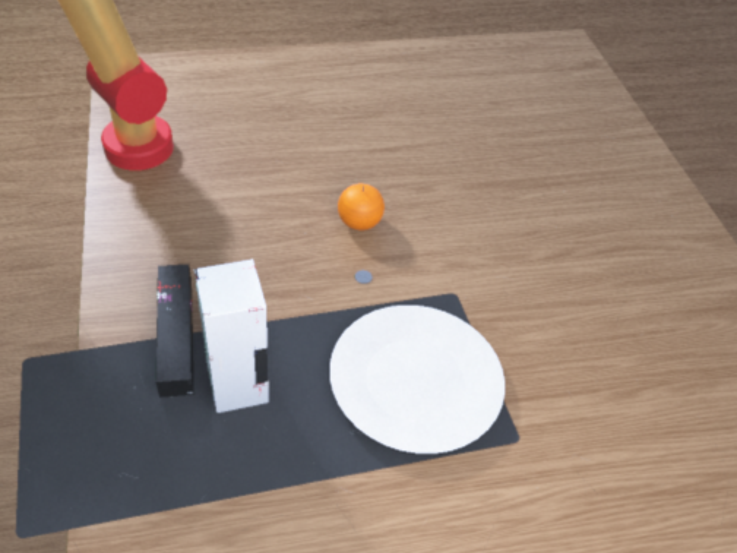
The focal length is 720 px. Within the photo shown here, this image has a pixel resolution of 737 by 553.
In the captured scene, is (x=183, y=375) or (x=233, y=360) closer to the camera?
(x=233, y=360)

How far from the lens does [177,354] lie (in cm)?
90.1

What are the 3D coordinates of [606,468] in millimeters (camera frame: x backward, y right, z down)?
(-899, 289, 235)

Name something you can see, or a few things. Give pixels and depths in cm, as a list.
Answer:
- box [174,331]: 92.4 cm
- plate [417,379]: 95.2 cm

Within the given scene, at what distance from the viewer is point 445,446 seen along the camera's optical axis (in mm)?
877

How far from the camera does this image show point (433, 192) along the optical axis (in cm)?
120.0

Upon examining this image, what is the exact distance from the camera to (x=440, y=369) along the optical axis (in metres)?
0.967

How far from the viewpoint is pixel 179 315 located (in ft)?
3.089

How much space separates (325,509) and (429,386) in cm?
21.5

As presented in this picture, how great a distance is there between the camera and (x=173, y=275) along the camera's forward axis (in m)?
0.985

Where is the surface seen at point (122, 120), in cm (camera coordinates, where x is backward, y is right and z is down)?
(-112.2, -38.6, -24.4)

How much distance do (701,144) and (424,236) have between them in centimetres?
184.7

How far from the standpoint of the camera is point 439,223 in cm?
115.4

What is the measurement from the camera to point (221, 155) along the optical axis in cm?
121.4

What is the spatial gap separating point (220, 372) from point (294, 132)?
0.573 m

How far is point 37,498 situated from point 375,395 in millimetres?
421

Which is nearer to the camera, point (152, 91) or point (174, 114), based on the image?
point (152, 91)
